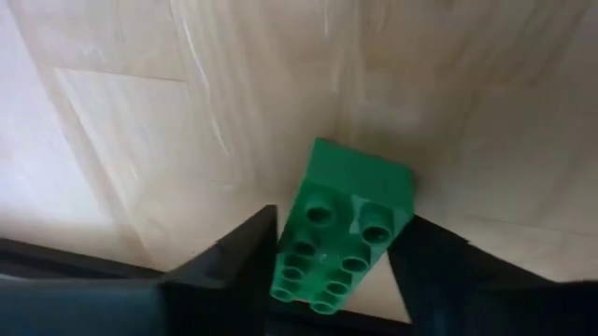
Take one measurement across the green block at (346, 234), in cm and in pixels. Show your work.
Real size ≈ 2.8 cm
Edge pixels: (289, 214), (386, 249)
Size in pixels = √((386 - 289)² + (249 - 214)²) = 103 px
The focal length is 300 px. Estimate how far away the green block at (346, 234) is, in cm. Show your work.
Distance = focal length × real size / size in pixels = 300 × 2.8 / 103 = 8.2 cm
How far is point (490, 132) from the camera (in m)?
0.077
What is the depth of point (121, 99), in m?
0.096
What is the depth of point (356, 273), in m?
0.093
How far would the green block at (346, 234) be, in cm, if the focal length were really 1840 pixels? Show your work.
Distance = focal length × real size / size in pixels = 1840 × 2.8 / 103 = 50.0 cm
